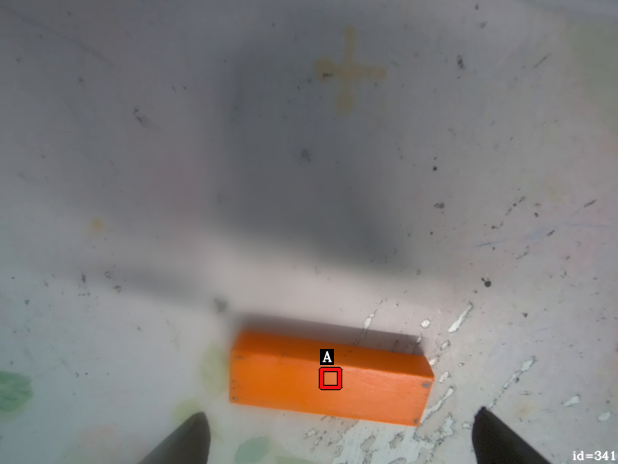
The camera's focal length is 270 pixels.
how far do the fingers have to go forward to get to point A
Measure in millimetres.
About 24 millimetres.
